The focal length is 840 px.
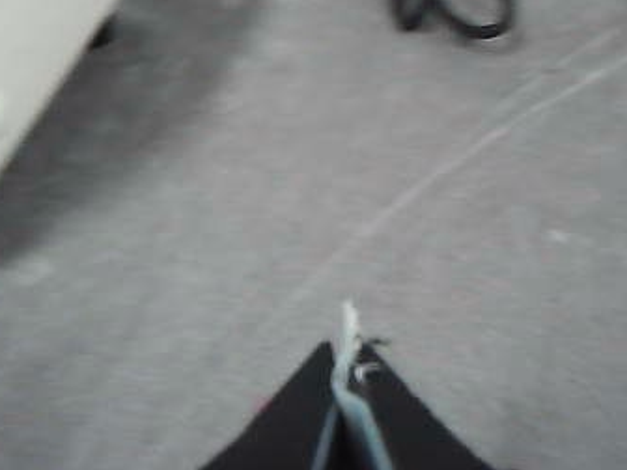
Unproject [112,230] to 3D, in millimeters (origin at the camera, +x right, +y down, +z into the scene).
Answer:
(-84, -2, 355)

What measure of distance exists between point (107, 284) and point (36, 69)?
0.304 ft

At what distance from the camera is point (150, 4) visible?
0.478 m

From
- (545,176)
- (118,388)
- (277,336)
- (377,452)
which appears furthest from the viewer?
(545,176)

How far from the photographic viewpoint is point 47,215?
35.8 cm

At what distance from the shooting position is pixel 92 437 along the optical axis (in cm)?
28.9

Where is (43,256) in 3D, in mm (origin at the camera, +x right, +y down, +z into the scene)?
(-108, 8, 342)

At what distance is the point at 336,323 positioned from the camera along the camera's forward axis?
33.0 centimetres

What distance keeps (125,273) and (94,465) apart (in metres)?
0.083

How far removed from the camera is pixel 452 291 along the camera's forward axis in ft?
1.130

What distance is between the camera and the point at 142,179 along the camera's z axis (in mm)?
377

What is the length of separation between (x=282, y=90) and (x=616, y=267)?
0.609 ft

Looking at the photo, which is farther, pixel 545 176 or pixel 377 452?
pixel 545 176

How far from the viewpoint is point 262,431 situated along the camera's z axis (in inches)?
3.86

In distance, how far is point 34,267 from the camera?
338 mm

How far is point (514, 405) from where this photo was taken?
0.309 m

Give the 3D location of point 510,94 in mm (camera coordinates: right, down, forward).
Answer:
(106, -76, 445)

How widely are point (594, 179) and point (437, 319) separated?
0.123 metres

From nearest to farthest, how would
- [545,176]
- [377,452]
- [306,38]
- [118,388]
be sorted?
[377,452]
[118,388]
[545,176]
[306,38]

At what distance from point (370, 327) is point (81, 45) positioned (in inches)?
7.41

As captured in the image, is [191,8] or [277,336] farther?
[191,8]

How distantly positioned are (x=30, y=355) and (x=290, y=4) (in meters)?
0.268

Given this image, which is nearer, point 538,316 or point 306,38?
point 538,316
